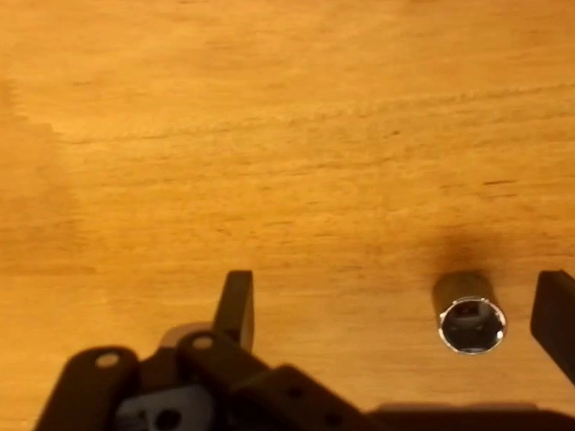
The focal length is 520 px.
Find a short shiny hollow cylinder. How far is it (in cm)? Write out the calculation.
Position in the image: (468, 312)
Endpoints: (462, 271), (477, 354)
Span in the image = sqrt((477 - 462)^2 + (354 - 271)^2) = 84 px
Real span ≈ 3.7 cm
Distance = focal length * real span / span in the image = 520 * 3.7 / 84 = 22.9 cm
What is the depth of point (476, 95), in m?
0.211
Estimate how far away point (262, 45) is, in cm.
21.7
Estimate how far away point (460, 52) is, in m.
0.207
